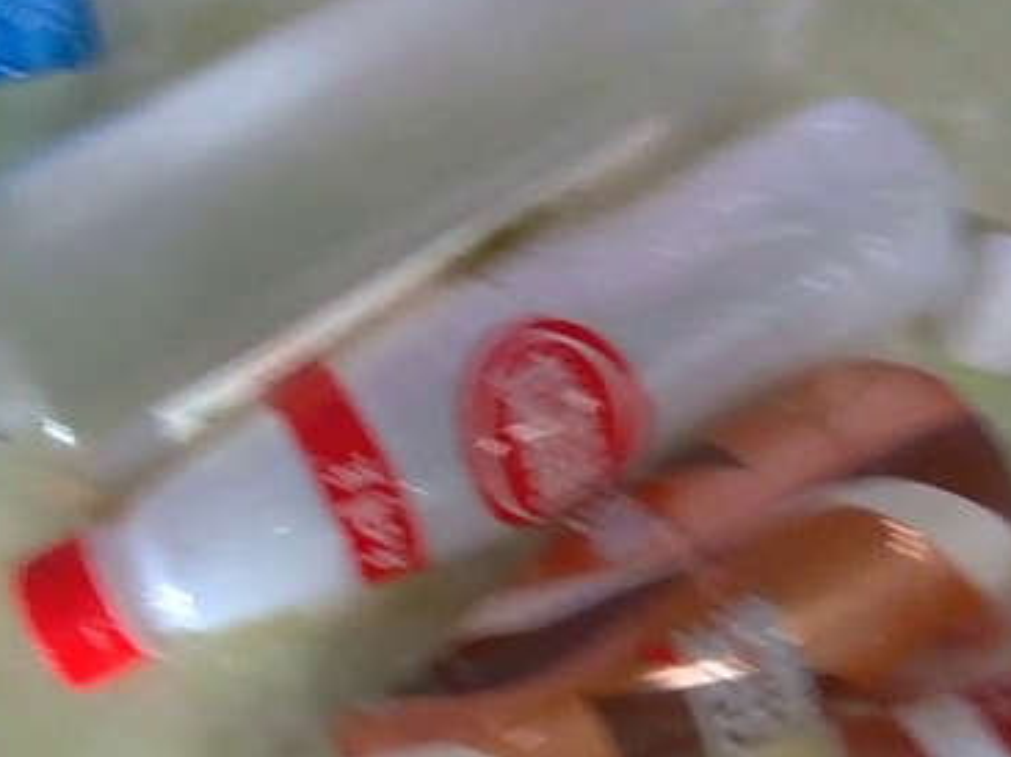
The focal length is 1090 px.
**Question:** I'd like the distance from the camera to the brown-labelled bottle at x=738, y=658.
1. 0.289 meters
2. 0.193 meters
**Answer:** 2. 0.193 meters

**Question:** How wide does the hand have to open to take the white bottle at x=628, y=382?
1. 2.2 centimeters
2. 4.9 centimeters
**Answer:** 2. 4.9 centimeters

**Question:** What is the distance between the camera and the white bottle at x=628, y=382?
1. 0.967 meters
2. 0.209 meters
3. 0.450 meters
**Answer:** 2. 0.209 meters

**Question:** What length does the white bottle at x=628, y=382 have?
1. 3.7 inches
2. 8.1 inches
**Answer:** 2. 8.1 inches

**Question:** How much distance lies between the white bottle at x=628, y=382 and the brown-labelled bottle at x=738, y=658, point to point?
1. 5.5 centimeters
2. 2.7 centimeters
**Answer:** 1. 5.5 centimeters

